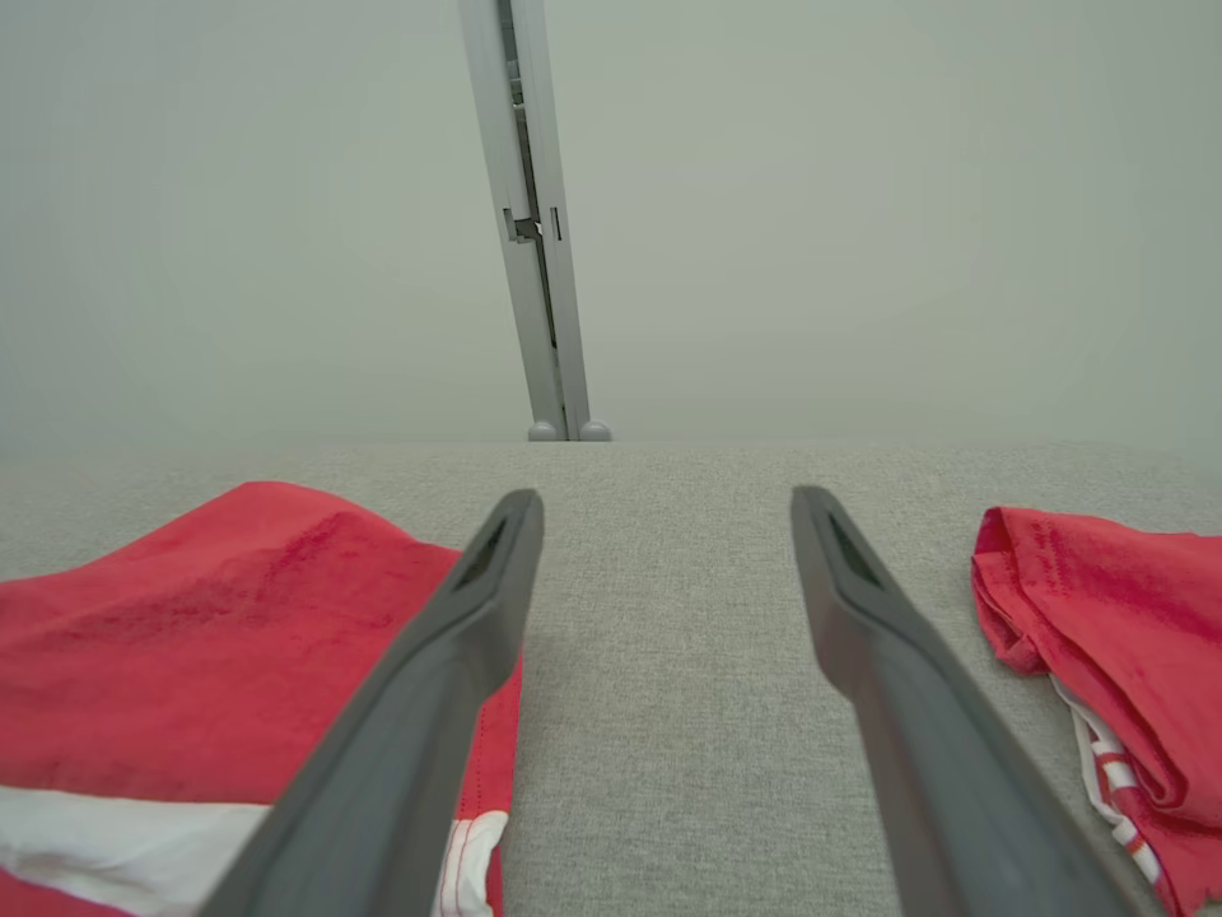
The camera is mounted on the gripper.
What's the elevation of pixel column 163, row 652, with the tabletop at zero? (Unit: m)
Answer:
roughly 0.059 meters
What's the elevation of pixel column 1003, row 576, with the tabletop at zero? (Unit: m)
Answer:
roughly 0.020 meters
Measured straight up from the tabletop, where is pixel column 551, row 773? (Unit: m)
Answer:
roughly 0.000 meters
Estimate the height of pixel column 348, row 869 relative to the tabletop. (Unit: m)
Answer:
roughly 0.162 meters
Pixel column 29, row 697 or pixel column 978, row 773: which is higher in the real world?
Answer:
pixel column 978, row 773
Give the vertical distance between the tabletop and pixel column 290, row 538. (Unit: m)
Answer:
roughly 0.083 meters
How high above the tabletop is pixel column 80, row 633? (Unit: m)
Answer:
roughly 0.068 meters
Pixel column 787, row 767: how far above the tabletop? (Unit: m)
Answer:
roughly 0.000 meters
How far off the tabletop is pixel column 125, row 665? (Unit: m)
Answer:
roughly 0.059 meters
